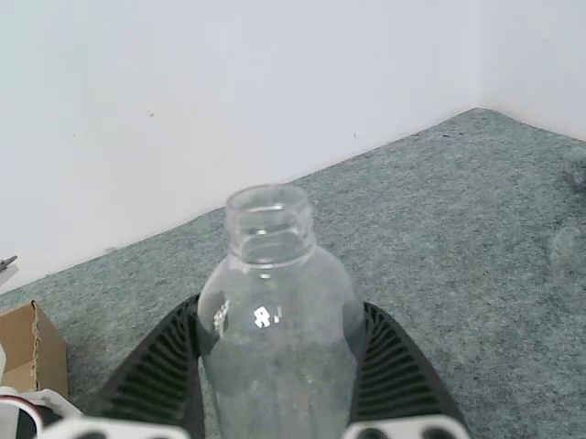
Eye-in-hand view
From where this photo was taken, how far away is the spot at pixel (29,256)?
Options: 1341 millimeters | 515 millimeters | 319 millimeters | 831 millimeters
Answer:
515 millimeters
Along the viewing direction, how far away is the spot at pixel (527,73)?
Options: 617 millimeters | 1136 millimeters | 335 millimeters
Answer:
617 millimeters
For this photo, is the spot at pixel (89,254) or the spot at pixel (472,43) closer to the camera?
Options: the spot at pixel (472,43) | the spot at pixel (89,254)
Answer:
the spot at pixel (89,254)
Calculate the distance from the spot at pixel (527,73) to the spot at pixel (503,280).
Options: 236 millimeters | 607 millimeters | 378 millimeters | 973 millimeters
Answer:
378 millimeters
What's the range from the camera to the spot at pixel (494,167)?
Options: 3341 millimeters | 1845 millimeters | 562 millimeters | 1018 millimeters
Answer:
562 millimeters
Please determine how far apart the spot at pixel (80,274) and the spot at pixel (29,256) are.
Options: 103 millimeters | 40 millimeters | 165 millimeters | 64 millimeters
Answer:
64 millimeters
